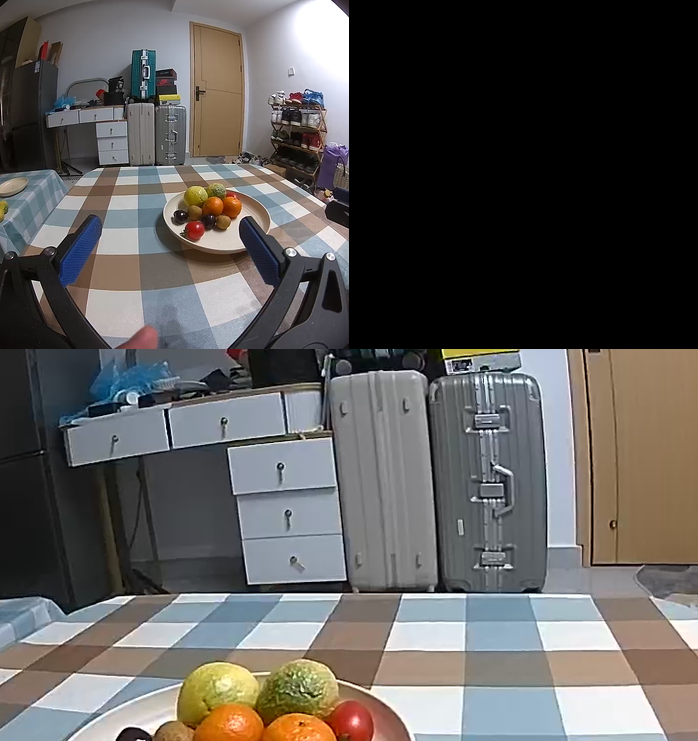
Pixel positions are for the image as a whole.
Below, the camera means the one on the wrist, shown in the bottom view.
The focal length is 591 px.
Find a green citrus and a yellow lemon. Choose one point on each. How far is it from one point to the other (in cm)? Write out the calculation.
Green citrus: at (295, 690), depth ≈ 34.1 cm
Yellow lemon: at (216, 692), depth ≈ 34.9 cm
Offset across the image ≈ 4.7 cm
Depth offset = 34.9 - 34.1 = 0.8 cm
Distance = √(offset across the image² + depth offset²) = √(4.7² + 0.8²) = 4.8 cm
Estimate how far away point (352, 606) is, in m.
0.602
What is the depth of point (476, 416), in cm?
183.3
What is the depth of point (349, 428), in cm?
193.2
